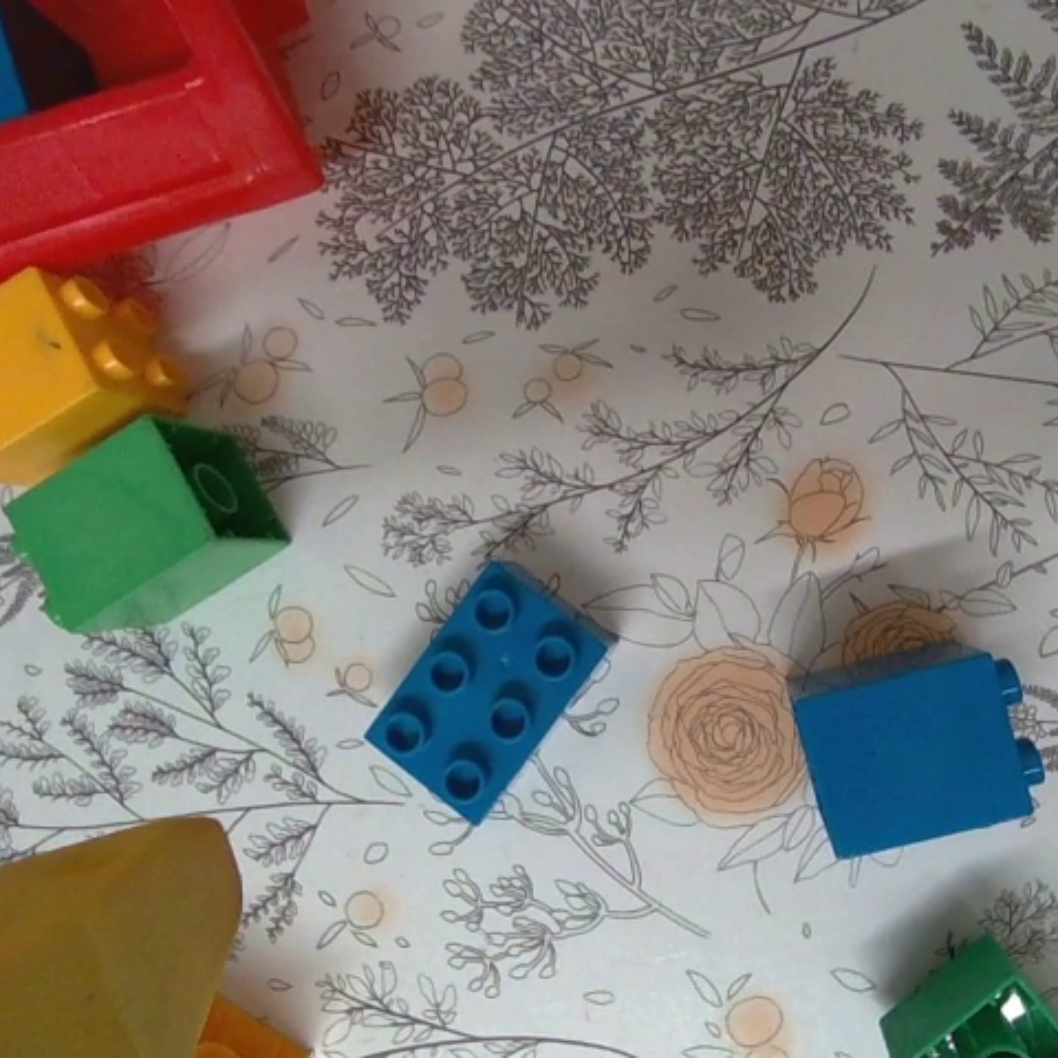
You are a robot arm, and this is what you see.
> After turning the image a quarter turn clockwise, would the blue plastic cube brick at 512,655 sit above or below the orange-yellow brick at 54,364?
Options: above | below
below
> If an object at the centre and the green brick at 159,516 were listed from right to left, would the green brick at 159,516 be listed before or after the centre object?
Options: before | after
after
> In a top-to-bottom list of what's in the photo, would the blue plastic cube brick at 512,655 be placed ahead of the orange-yellow brick at 54,364?
Options: yes | no
no
> If this photo were mirrored by mistake, on which side of the green brick at 159,516 would the blue plastic cube brick at 512,655 appear, left or right?
Options: right | left
left
> To slide the orange-yellow brick at 54,364 away from the centre of the photo, which side of it should you push on, right or left?
Options: left | right
right
